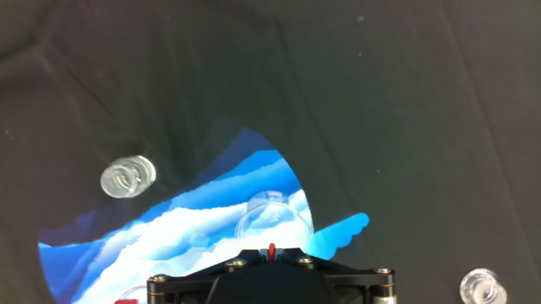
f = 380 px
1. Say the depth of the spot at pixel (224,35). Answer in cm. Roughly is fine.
The depth is 49 cm.
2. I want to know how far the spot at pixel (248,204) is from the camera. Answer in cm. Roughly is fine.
The spot at pixel (248,204) sits about 52 cm away.
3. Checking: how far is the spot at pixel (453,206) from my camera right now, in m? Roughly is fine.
Depth: 0.53 m.
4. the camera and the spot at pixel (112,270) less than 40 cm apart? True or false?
false
